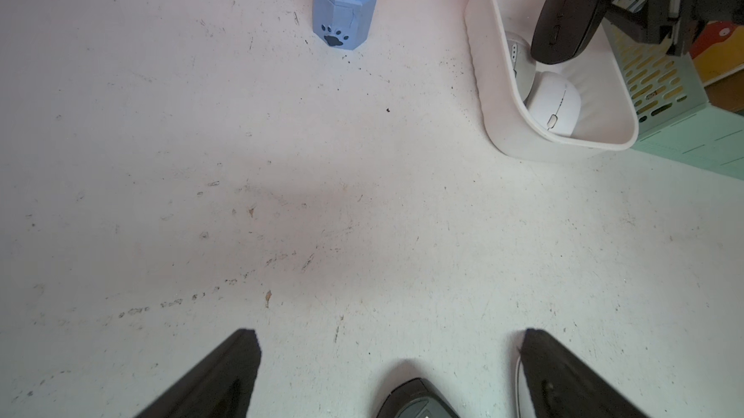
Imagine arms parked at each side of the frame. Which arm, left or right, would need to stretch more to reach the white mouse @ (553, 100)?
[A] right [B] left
[B] left
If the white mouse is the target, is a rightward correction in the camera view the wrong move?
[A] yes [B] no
[B] no
